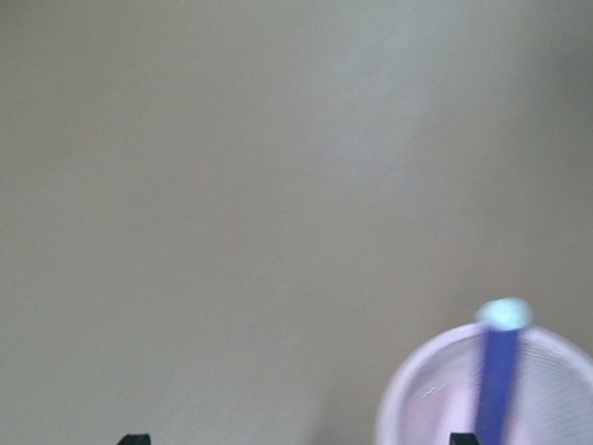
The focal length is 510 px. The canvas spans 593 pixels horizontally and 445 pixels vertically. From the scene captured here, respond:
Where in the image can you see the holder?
(513, 440)

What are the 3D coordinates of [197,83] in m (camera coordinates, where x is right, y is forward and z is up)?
(-0.075, 0.395, 0.104)

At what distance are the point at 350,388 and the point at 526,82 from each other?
0.261 metres

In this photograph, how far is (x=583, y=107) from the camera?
35.6 cm

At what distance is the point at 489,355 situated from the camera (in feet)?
0.611

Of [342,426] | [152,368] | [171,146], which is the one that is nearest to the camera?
[342,426]

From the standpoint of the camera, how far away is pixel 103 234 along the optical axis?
1.112 ft

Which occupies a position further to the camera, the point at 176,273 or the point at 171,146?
the point at 171,146

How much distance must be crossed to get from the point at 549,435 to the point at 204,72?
1.104 ft

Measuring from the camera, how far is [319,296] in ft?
1.002

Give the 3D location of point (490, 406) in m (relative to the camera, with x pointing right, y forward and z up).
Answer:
(0.077, 0.191, -0.073)

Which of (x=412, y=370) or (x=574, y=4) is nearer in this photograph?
(x=412, y=370)

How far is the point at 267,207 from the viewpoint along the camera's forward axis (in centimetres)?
33.8

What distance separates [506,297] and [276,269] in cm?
14.2

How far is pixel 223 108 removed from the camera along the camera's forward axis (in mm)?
381

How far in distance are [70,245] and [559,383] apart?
0.971ft

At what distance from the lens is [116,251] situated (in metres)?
0.332

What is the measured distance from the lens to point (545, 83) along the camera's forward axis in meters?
0.369
